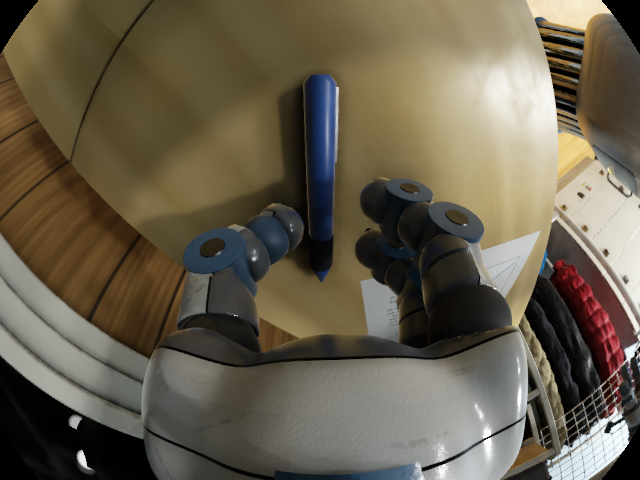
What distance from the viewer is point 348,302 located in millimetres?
204

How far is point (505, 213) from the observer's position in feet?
0.47

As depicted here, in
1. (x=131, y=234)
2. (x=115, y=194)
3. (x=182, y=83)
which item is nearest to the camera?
(x=182, y=83)

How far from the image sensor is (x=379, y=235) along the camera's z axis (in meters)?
0.11

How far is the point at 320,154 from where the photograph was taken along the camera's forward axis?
0.330 feet

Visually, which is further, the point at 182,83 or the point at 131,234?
the point at 131,234

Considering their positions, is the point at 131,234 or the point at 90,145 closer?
the point at 90,145

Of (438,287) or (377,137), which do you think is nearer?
(438,287)

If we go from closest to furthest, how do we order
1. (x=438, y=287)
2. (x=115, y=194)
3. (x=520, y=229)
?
(x=438, y=287) < (x=115, y=194) < (x=520, y=229)

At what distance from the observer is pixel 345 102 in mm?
96

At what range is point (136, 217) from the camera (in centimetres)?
12.9

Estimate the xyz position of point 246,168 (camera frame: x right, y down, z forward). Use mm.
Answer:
(-41, -40, 116)

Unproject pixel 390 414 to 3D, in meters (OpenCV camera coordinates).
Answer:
(0.010, 0.025, 0.024)

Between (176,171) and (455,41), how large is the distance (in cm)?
17.7

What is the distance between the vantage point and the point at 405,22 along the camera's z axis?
0.07 meters

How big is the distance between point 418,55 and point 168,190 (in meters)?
0.17

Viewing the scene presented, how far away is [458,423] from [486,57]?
16.0cm

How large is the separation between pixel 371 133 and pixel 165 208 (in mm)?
140

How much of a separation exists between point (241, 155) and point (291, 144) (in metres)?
0.03

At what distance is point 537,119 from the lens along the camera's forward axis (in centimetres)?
8.9

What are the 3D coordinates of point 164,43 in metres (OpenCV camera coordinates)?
(-0.080, -0.101, 0.062)

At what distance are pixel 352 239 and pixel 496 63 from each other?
6.13 inches

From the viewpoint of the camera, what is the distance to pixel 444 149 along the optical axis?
4.40 inches
